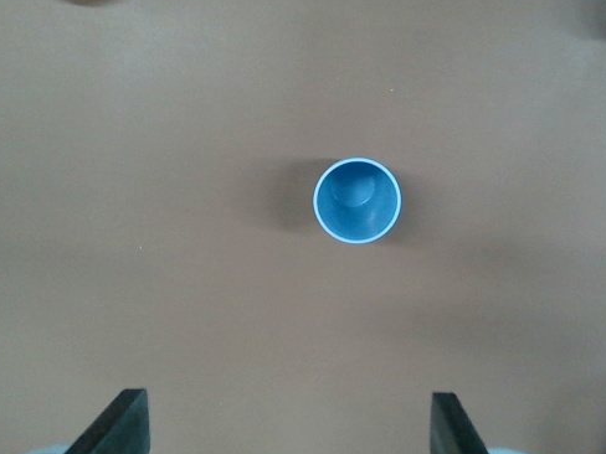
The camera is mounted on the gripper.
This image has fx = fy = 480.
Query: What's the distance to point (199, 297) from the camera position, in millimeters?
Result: Approx. 580 mm.
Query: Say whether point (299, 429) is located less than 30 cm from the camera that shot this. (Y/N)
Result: N.
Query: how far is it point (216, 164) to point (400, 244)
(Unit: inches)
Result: Approx. 8.9 in.
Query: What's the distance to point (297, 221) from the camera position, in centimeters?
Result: Approx. 55.0 cm.
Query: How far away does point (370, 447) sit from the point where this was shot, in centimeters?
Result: Approx. 61.5 cm.
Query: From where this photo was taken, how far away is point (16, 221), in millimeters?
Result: Approx. 572 mm.
